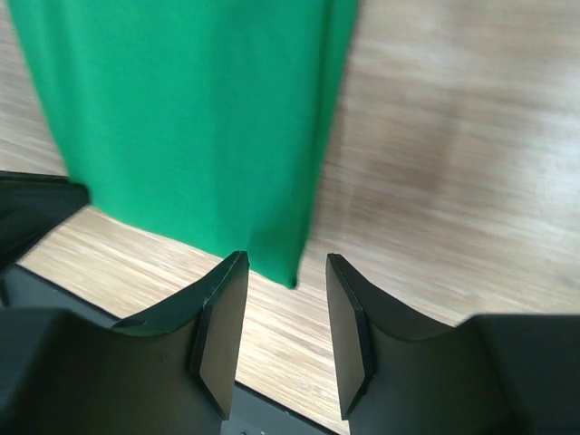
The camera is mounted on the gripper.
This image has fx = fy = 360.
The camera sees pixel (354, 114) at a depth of 138 mm.
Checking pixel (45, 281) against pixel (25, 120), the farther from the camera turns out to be pixel (45, 281).
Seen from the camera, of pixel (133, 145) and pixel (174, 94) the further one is pixel (133, 145).
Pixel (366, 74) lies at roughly 130 mm from the camera.
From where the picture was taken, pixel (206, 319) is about 79 mm away.
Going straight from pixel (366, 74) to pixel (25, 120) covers 229 mm.
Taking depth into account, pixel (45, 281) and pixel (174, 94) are 256 mm apart.
